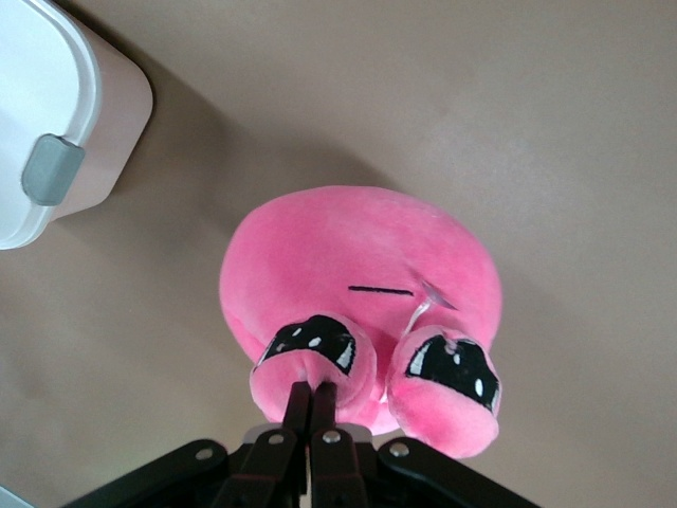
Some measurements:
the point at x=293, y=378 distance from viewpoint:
15 cm
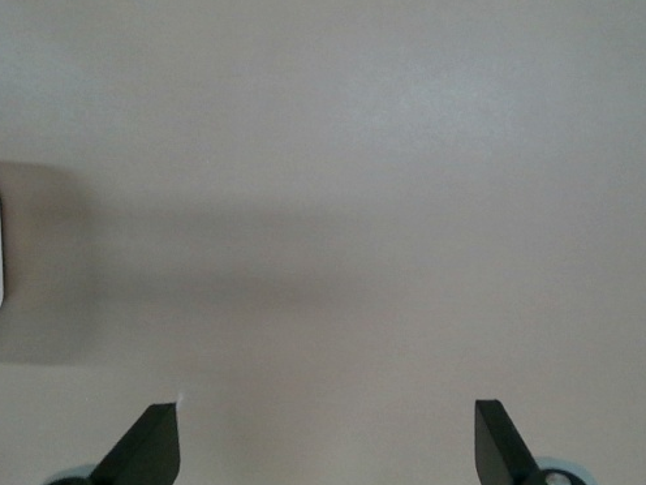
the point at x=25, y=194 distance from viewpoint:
64 cm
